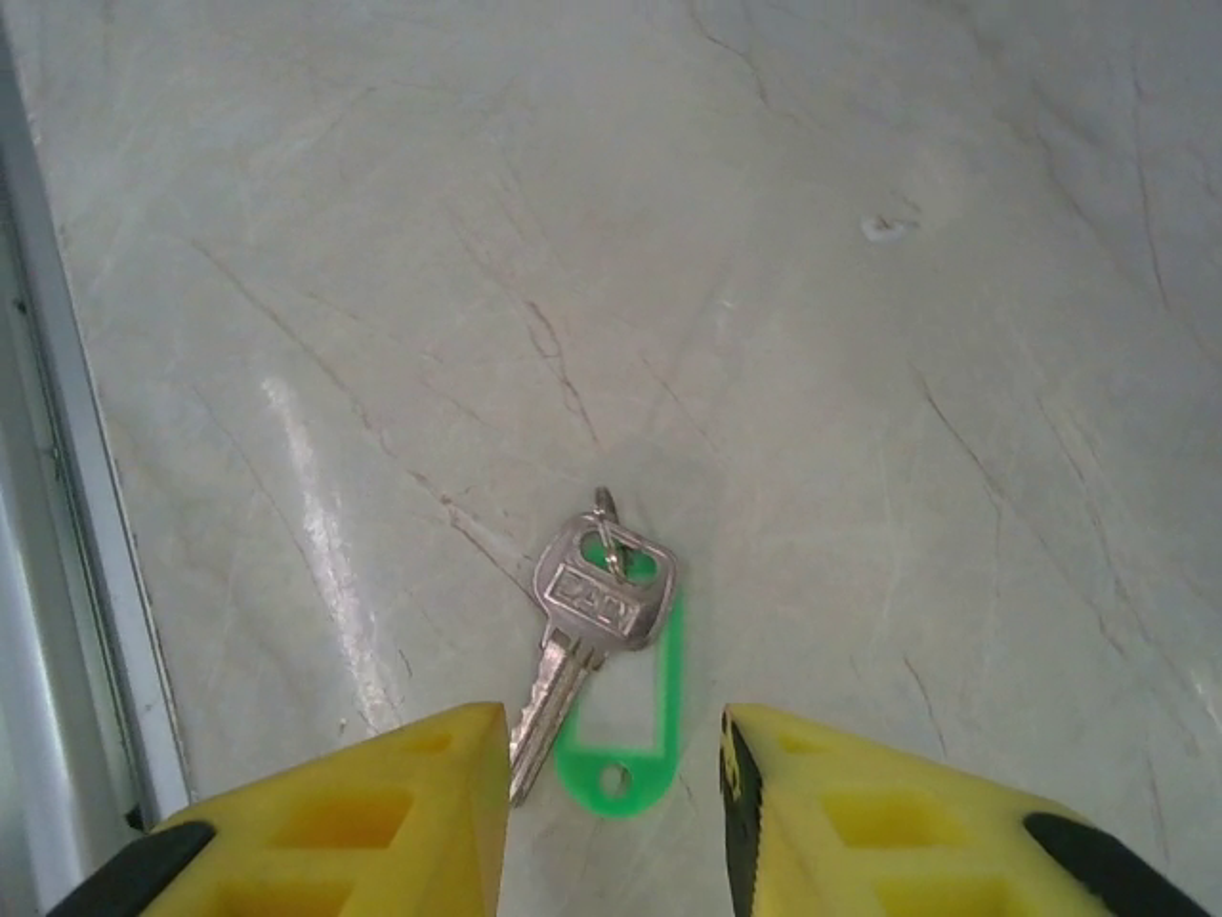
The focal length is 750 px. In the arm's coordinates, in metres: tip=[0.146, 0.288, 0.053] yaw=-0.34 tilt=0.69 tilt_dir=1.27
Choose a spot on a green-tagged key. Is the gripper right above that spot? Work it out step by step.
Green-tagged key: pixel (589, 608)
Where the gripper would land: (620, 711)
Error right in the picture ≈ -0.005 m
Error up in the picture ≈ 0.018 m
Picture right, in the arm's axes = (cos(yaw), sin(yaw)) = (cos(-0.34), sin(-0.34)) = (0.943, -0.333)
Picture up, in the arm's axes = (-sin(yaw), cos(yaw)) = (0.333, 0.943)
Move = error right × picture right + error up × picture up = -0.005 × (0.943, -0.333) + 0.018 × (0.333, 0.943) = (0.001, 0.019) m
Target = tip + move = (0.146, 0.288) + (0.001, 0.019) = (0.147, 0.307) m
Length of the move = √(0.001² + 0.019²) = 0.019 m
Lined up (within 0.02 m)? 0.019 < 0.02, so yes
